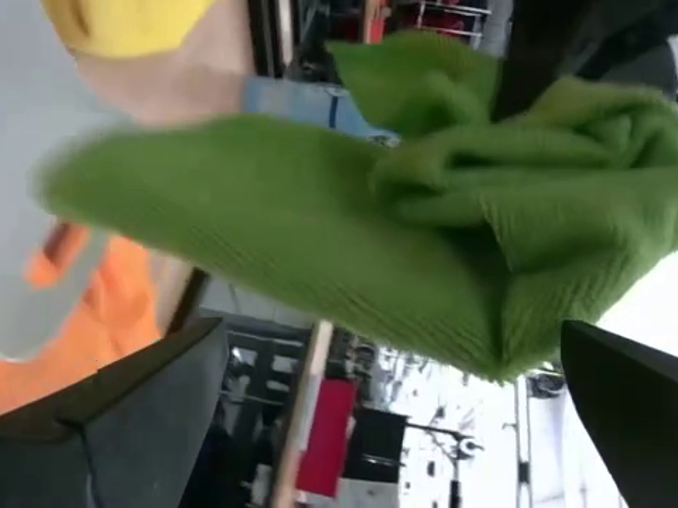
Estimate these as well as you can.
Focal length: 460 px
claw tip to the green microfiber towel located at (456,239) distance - 40 mm
